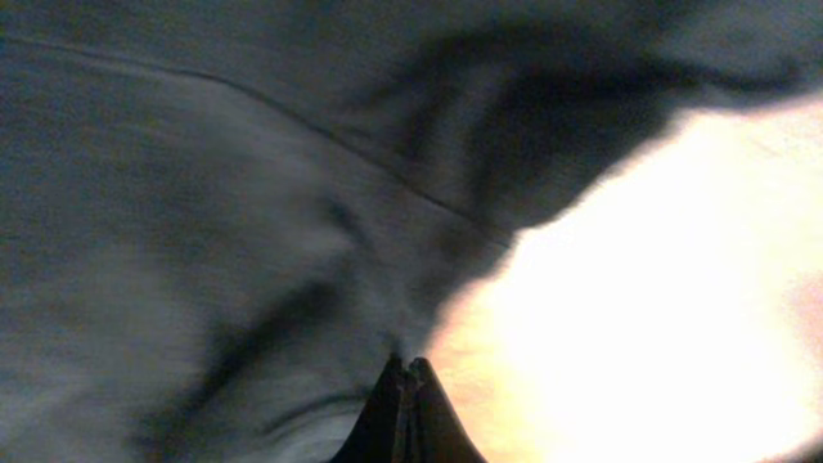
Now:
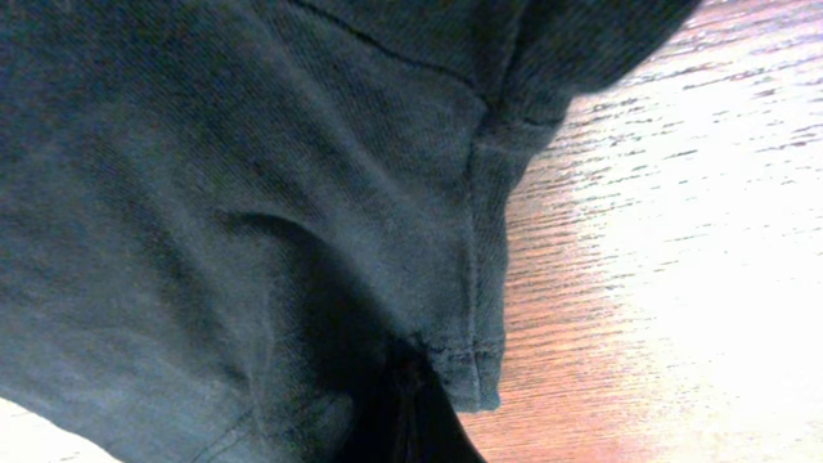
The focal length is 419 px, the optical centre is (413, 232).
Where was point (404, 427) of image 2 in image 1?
on the gripper
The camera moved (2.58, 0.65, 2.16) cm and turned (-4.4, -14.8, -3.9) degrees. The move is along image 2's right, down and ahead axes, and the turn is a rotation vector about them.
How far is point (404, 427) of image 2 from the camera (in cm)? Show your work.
In image 1: it moves with the camera, so can't triangulate
Estimated depth ≈ 6.5 cm
